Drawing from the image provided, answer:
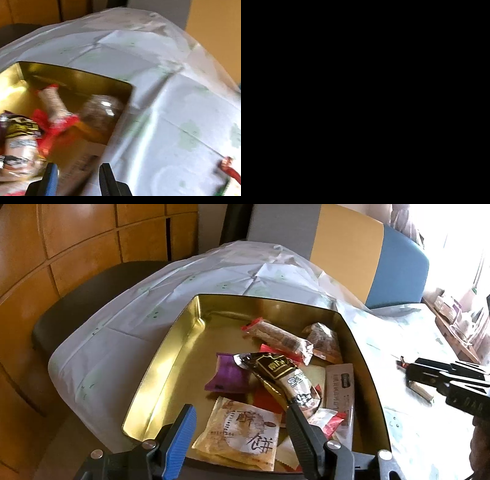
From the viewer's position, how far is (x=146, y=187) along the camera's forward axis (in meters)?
0.21

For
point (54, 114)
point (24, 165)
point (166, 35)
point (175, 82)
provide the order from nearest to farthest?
point (24, 165) < point (54, 114) < point (175, 82) < point (166, 35)

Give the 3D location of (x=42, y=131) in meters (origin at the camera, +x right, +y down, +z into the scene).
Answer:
(-0.117, 0.049, 0.239)

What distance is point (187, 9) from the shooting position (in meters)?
0.79

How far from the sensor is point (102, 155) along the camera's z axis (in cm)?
21.6

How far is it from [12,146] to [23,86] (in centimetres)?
19.9

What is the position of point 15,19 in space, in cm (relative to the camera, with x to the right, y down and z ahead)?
(-60.2, -51.6, 85.2)

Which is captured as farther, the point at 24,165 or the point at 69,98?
the point at 69,98

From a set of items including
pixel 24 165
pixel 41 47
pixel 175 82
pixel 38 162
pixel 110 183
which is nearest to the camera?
pixel 110 183

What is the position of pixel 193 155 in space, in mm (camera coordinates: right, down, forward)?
(127, 89, 265)

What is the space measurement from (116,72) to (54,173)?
1.087ft

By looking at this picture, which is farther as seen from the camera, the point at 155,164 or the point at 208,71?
the point at 208,71

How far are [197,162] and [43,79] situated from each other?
34.6 centimetres

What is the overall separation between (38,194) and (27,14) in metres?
1.16

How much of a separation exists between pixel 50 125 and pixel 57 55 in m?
0.28

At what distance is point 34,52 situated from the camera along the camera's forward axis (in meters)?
0.46

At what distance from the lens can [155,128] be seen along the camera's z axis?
29.2cm

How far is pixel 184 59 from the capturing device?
67.9cm

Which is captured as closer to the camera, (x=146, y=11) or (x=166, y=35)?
(x=166, y=35)

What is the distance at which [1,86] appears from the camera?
1.029 ft

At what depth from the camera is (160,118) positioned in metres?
0.31

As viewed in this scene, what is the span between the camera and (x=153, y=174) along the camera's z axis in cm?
23.1

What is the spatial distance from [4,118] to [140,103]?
9.65 inches
